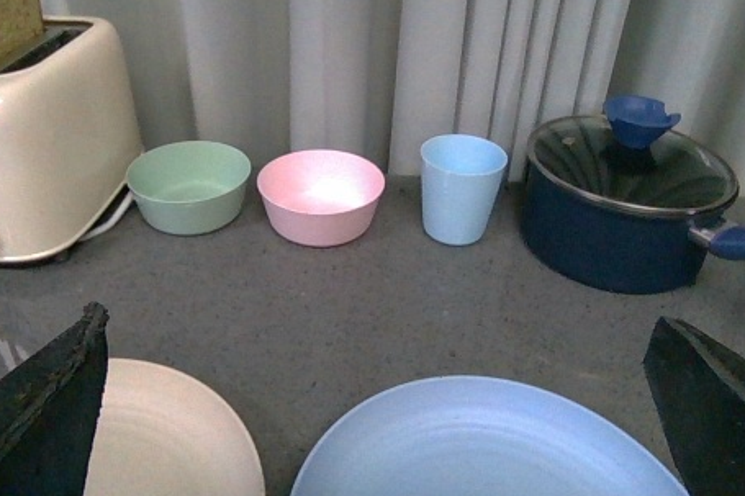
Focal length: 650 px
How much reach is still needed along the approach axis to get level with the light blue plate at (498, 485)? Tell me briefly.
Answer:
Still 6.5 in.
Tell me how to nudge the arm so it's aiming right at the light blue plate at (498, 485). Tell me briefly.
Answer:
Move the gripper 3.8 in to the right and 10.6 in down.
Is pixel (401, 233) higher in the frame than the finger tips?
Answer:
Yes.
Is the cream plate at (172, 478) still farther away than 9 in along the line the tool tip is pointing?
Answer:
no
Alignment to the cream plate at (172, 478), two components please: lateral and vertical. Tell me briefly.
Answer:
You'd go 3.6 in to the left and 10.3 in down.
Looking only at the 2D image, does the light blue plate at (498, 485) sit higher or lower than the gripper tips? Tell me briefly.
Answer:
In the 2D image, the light blue plate at (498, 485) appears lower than the gripper tips.
